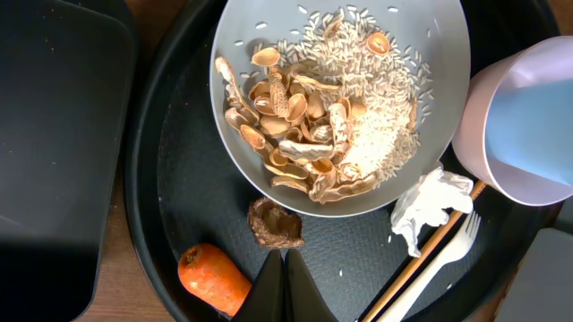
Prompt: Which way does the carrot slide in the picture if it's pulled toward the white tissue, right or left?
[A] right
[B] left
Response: [A] right

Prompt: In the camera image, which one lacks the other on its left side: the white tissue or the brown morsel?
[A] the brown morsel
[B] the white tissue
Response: [A] the brown morsel

